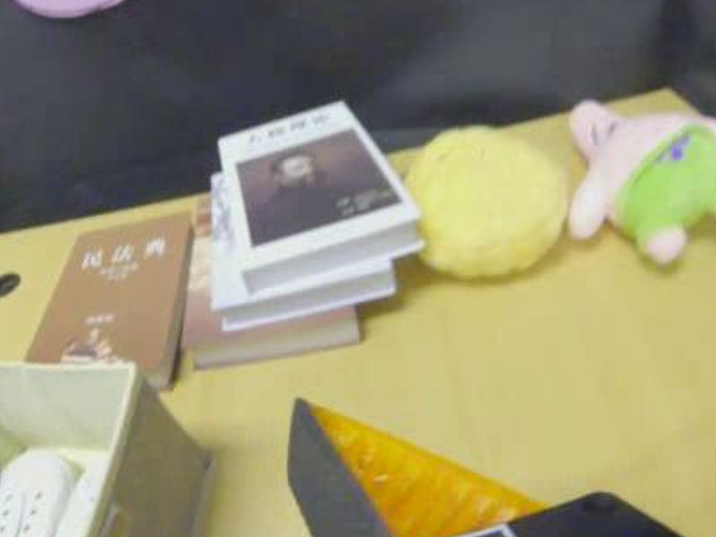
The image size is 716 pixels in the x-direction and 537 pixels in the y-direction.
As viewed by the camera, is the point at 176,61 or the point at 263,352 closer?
the point at 263,352

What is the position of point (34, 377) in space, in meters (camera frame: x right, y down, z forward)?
(-0.222, 0.097, 0.364)

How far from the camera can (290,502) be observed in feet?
1.434

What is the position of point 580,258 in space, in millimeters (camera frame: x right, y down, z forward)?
(233, -4, 574)

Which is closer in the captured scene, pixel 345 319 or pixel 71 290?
pixel 345 319

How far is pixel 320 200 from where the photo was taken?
0.556 metres

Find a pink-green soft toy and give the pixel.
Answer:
[656, 178]

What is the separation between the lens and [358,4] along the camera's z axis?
2.517 ft

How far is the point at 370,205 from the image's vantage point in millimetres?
534

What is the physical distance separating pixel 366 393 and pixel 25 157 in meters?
0.797

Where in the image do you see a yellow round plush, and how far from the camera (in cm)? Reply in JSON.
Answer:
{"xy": [484, 200], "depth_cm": 53.2}

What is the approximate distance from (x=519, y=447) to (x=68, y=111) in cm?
87.2

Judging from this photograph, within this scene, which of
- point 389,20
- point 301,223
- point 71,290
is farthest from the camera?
point 389,20

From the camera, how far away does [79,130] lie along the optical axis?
87.7cm

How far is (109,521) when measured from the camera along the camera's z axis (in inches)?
11.23

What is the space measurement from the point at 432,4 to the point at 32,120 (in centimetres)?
70.0

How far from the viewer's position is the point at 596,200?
562 mm

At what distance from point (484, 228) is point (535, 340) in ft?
0.410

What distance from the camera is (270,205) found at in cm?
56.7
